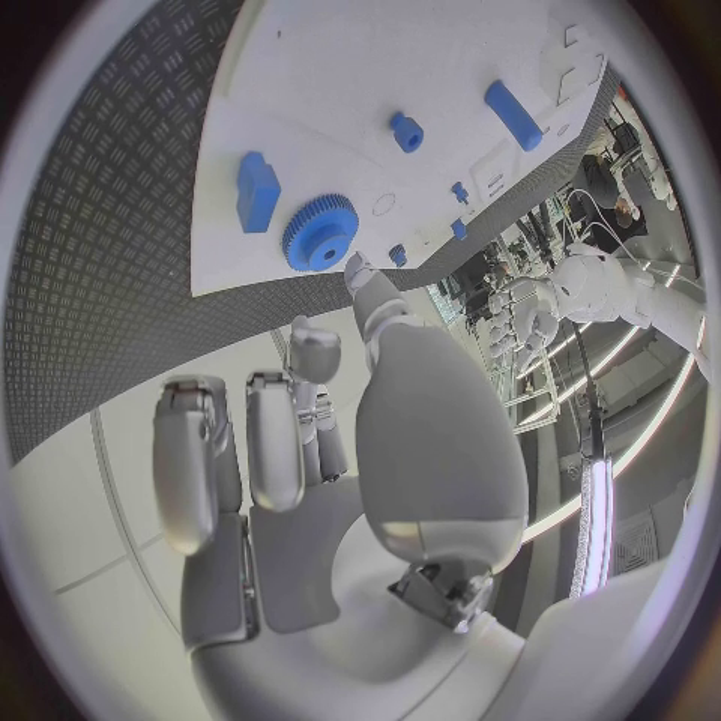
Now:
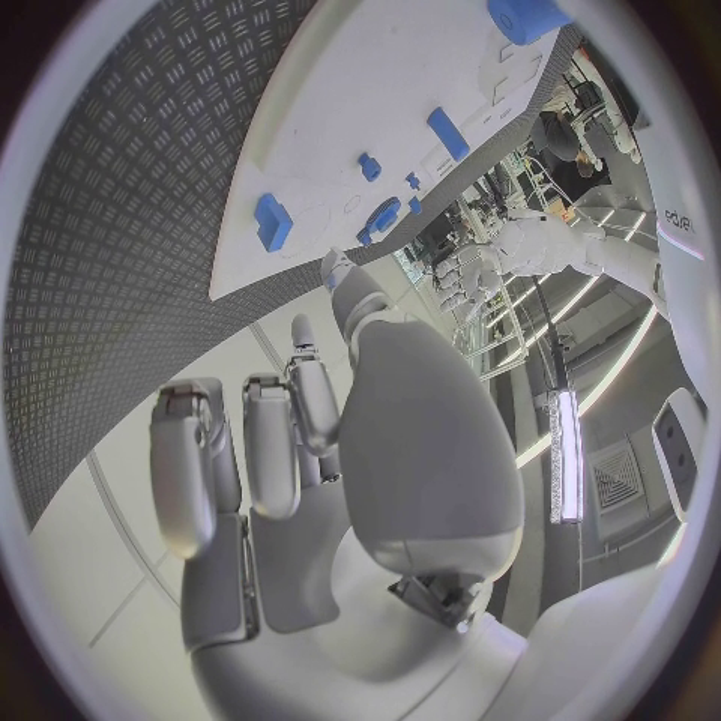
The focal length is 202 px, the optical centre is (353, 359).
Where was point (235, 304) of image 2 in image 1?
[231, 307]
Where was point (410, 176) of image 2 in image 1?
[457, 186]
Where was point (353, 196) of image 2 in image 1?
[385, 192]
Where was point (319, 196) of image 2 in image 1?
[336, 177]
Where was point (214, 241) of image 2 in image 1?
[187, 216]
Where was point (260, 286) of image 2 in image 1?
[264, 291]
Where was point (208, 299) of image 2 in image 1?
[190, 294]
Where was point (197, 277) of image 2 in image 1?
[174, 263]
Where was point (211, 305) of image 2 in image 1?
[197, 302]
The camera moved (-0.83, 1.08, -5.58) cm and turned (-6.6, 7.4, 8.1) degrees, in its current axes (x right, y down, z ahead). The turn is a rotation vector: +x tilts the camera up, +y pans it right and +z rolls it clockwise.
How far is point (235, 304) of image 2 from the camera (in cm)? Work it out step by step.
In image 1: (231, 307)
Lens distortion: too large to triangulate
Depth ≈ 20.6 cm
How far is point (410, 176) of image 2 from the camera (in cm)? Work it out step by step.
In image 1: (457, 186)
Lens distortion: too large to triangulate
Depth ≈ 22.1 cm
